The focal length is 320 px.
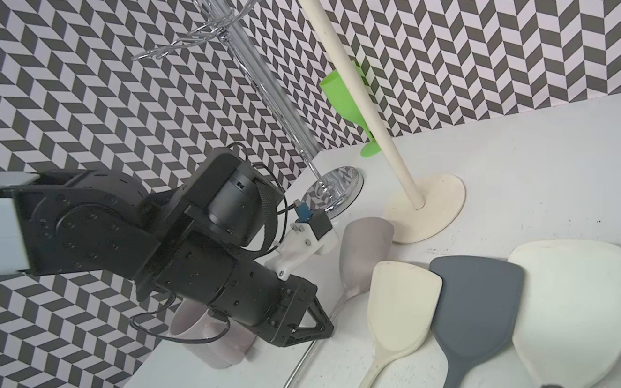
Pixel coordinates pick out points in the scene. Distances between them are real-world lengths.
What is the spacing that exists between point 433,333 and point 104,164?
65.3 centimetres

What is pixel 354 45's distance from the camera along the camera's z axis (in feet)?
2.03

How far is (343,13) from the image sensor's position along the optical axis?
59.3 cm

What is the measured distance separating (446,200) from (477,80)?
0.22m

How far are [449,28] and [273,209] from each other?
40.5 cm

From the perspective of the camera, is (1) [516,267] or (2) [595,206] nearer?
(1) [516,267]

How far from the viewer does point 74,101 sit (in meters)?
0.64

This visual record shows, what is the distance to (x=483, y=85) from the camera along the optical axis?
1.658 ft

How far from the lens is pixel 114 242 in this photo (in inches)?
10.11

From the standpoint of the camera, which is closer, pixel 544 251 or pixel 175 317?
pixel 544 251

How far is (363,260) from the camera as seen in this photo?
0.40 meters

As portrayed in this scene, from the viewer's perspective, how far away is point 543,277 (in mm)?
239

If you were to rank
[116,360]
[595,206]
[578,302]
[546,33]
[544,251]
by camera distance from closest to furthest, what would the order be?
[578,302], [544,251], [595,206], [546,33], [116,360]

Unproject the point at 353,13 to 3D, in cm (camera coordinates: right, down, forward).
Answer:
(8.3, -29.7, 58.0)

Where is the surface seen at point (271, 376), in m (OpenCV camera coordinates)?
(-0.046, 0.215, 0.388)

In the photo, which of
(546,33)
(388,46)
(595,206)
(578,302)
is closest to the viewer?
(578,302)

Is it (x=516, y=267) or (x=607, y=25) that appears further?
(x=607, y=25)

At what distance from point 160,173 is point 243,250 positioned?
0.48 meters

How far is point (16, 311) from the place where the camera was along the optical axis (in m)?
0.57

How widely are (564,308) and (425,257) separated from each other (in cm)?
17.0

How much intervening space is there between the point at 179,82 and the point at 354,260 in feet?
1.87

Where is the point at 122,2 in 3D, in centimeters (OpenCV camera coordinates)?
(-34.6, -33.3, 68.5)

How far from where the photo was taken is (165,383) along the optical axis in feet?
1.70
